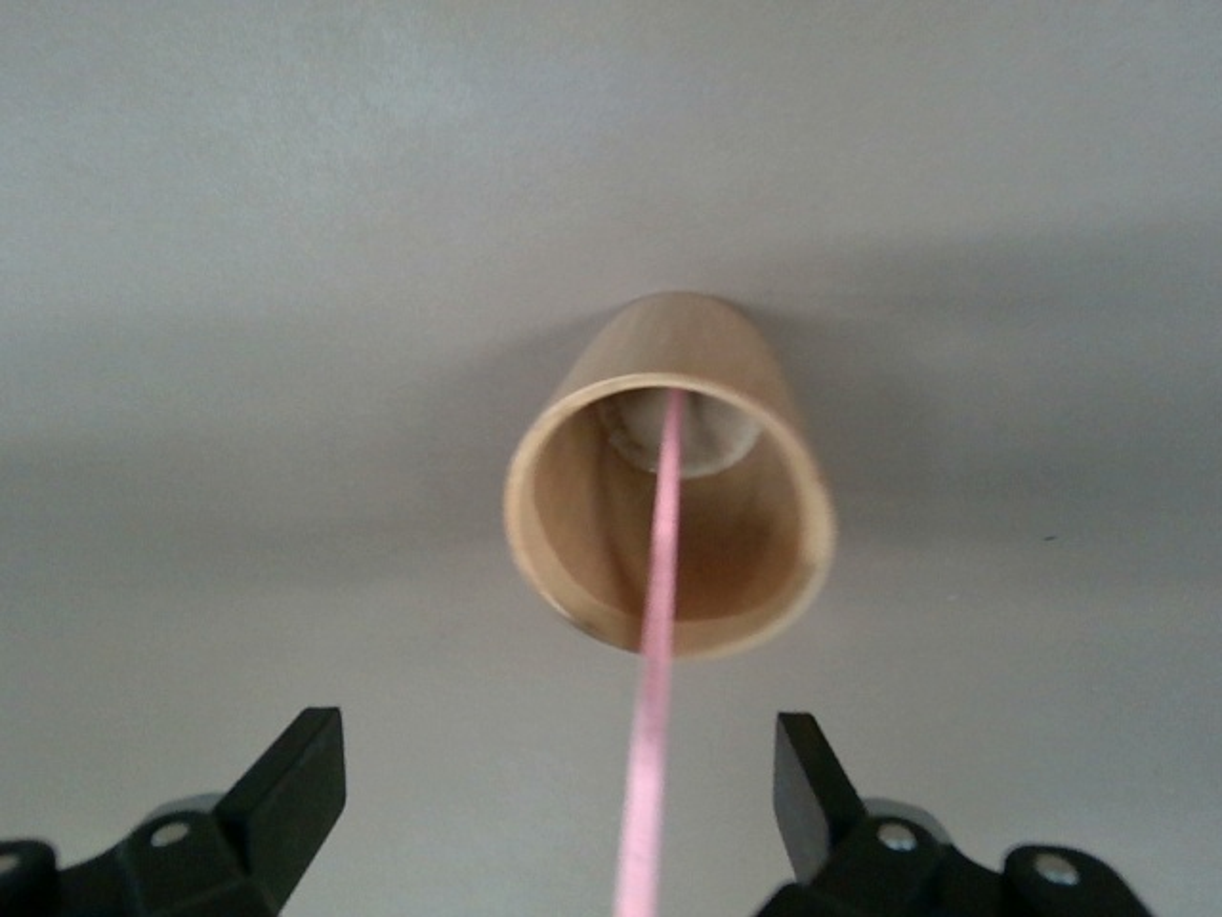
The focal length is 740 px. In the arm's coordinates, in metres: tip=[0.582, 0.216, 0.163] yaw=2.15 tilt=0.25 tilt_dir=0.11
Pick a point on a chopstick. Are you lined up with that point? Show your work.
Chopstick: at (650, 726)
Where the gripper would land: (589, 639)
Offset right in the image ≈ 0.017 m
Offset up in the image ≈ -0.009 m
Image right, in the arm's axes = (cos(yaw), sin(yaw)) = (cos(2.15), sin(2.15)) = (-0.547, 0.837)
Image up, in the arm's axes = (-sin(yaw), cos(yaw)) = (-0.837, -0.547)
Move = offset right × image right + offset up × image up = 0.017 × (-0.547, 0.837) + (-0.009) × (-0.837, -0.547) = (-0.002, 0.019) m
Target = tip + move = (0.582, 0.216) + (-0.002, 0.019) = (0.580, 0.235) m
Distance to move = √((-0.002)² + 0.019²) = 0.019 m
Lined up (within 0.02 m)? 0.019 < 0.02, so yes
